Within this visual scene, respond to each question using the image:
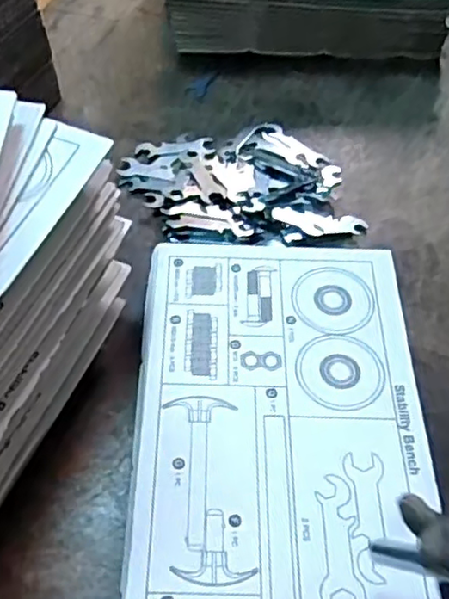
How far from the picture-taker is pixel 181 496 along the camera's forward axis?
0.460 meters

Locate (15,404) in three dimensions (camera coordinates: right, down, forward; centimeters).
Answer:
(-15.0, 7.5, 44.0)

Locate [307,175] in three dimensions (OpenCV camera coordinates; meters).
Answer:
(0.097, -0.145, 0.734)

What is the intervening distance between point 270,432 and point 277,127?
43.7 cm

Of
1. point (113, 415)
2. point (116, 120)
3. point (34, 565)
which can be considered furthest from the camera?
point (116, 120)

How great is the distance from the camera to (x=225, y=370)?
524mm

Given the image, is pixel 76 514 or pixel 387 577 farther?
pixel 76 514

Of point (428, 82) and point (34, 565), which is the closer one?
point (34, 565)

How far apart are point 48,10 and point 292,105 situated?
394 millimetres

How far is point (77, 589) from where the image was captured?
1.516 feet

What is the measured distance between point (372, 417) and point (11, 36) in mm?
524

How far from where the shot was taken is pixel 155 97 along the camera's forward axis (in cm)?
81.7

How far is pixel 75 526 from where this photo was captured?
498 millimetres

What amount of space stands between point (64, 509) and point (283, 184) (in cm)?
42.5

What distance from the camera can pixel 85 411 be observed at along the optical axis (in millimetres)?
574

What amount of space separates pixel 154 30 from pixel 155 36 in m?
0.018

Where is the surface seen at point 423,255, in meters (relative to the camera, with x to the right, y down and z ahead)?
(0.215, -0.048, 0.676)

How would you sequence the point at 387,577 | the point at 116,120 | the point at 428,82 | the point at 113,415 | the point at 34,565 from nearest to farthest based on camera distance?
the point at 387,577
the point at 34,565
the point at 113,415
the point at 116,120
the point at 428,82

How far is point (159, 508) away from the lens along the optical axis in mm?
454

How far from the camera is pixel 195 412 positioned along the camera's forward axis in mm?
501

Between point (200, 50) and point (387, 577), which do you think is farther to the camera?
point (200, 50)

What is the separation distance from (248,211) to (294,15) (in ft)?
1.022

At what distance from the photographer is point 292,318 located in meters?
0.559
